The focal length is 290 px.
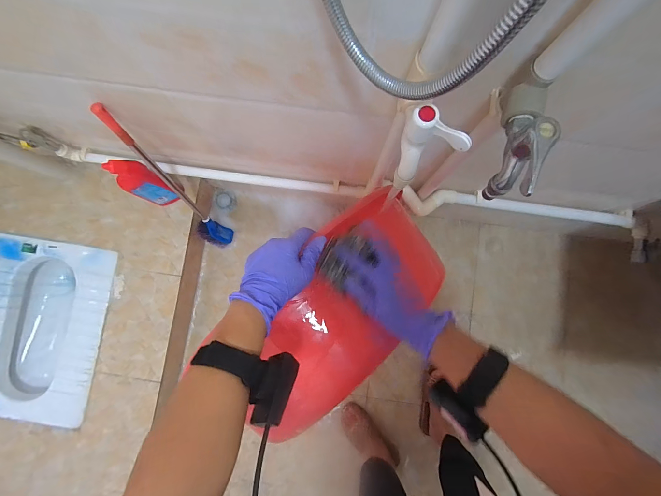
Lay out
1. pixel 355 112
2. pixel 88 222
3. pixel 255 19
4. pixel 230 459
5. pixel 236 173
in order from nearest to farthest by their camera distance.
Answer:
pixel 230 459 < pixel 255 19 < pixel 355 112 < pixel 236 173 < pixel 88 222

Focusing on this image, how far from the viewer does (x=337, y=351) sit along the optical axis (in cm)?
39.7

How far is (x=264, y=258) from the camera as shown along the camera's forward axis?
0.358m

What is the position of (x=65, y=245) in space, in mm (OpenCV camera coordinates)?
(-748, -6, 821)

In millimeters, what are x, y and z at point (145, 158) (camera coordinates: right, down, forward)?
(-386, -186, 605)

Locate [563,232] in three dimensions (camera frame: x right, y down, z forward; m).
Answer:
(0.717, -0.047, 0.895)

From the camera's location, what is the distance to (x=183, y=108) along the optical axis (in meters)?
0.580

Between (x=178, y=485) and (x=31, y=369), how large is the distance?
0.977 m

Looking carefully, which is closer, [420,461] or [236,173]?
[236,173]

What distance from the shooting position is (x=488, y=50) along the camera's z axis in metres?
0.167

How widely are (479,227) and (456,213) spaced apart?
8.8cm

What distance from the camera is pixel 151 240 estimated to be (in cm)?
86.6

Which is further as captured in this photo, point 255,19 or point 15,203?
point 15,203

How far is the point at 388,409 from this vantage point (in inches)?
35.44

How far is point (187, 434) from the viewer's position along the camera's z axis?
22.7 centimetres

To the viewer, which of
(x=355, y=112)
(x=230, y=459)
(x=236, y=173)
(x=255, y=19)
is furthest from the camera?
(x=236, y=173)

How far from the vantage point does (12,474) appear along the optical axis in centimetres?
75.1

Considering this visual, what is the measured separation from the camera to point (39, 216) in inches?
33.04

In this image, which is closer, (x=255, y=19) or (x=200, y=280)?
(x=255, y=19)

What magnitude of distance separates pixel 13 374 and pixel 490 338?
4.523 feet

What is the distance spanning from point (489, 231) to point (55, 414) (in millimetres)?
1340

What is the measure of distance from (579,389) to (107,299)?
1.386 m

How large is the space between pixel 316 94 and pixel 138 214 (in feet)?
2.374
